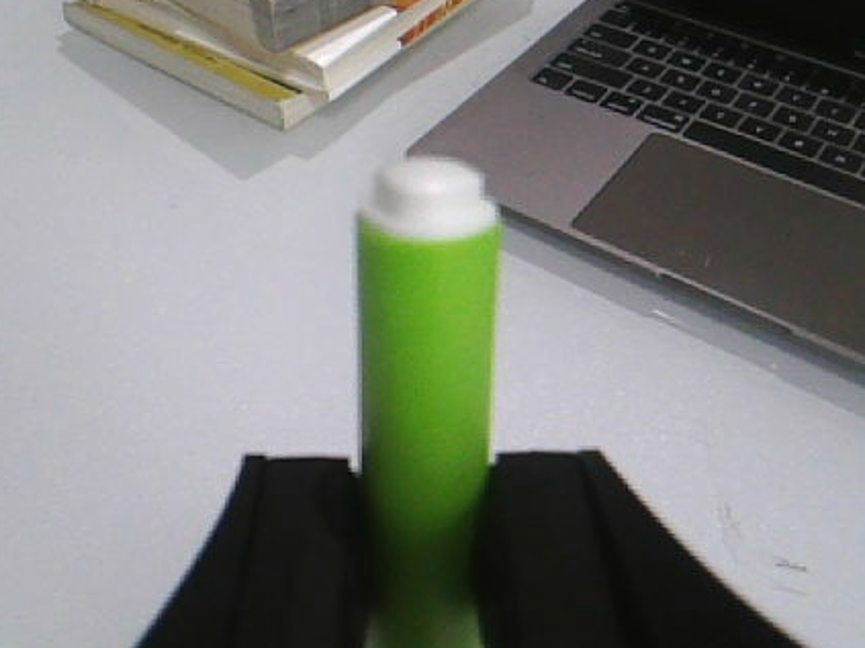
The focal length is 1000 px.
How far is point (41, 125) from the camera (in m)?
0.472
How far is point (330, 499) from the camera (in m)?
0.104
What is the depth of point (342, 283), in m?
0.401
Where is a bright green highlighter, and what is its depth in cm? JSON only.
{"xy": [428, 225], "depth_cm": 9.2}
